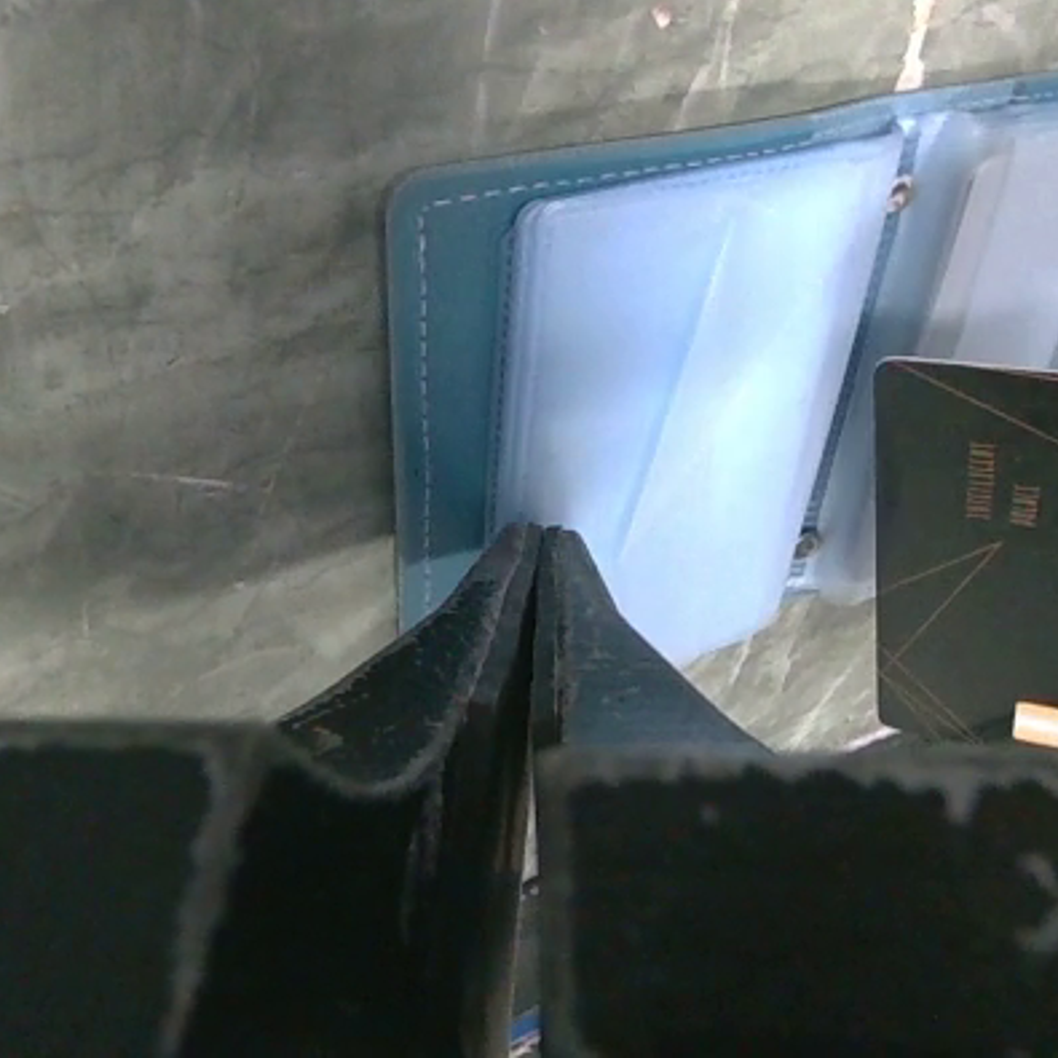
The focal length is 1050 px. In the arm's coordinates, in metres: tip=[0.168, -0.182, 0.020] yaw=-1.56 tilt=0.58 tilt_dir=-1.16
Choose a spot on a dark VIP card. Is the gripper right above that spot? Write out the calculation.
Dark VIP card: pixel (1053, 507)
Where the gripper would land: (538, 489)
Gap right in the image ≈ 0.063 m
Gap up in the image ≈ 0.001 m
Image right, in the arm's axes = (cos(yaw), sin(yaw)) = (cos(-1.56), sin(-1.56)) = (0.011, -1.000)
Image up, in the arm's axes = (-sin(yaw), cos(yaw)) = (1.000, 0.011)
Move = gap right * image right + gap up * image up = 0.063 * (0.011, -1.000) + 0.001 * (1.000, 0.011) = (0.002, -0.063) m
Goal = tip + move = (0.168, -0.182) + (0.002, -0.063) = (0.170, -0.245) m
Distance to move = sqrt(0.002^2 + (-0.063)^2) = 0.063 m
Lined up (within 0.02 m)? 0.063 >= 0.02, so no
